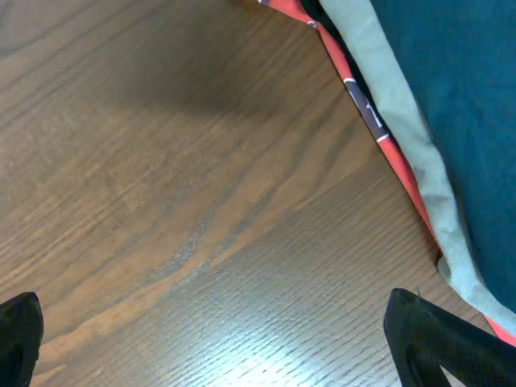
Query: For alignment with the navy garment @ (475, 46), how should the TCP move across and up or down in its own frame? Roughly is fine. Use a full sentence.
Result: In the plane normal to the approach direction, the tool must move to align with the navy garment @ (475, 46) by 0.14 m right and 0.07 m up.
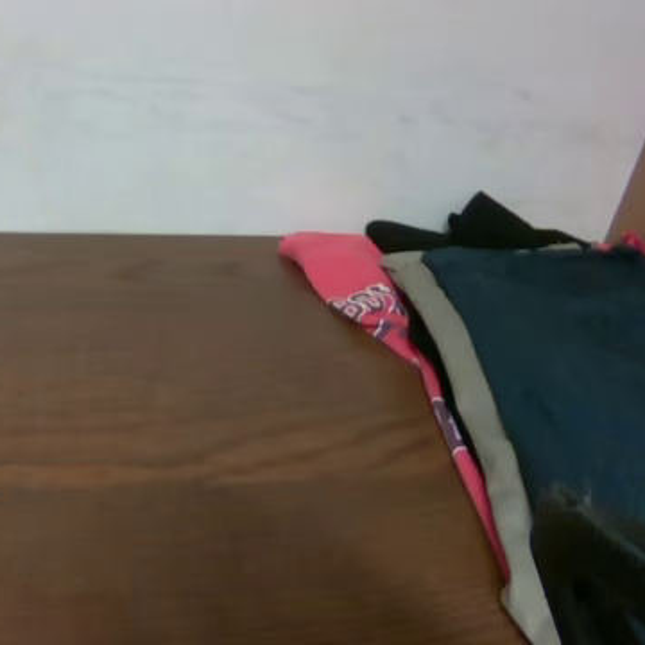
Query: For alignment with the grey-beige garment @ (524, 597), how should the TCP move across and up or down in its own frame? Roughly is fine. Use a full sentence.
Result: In the plane normal to the approach direction, the tool must move to align with the grey-beige garment @ (524, 597) by 0.12 m right and 0.15 m down.
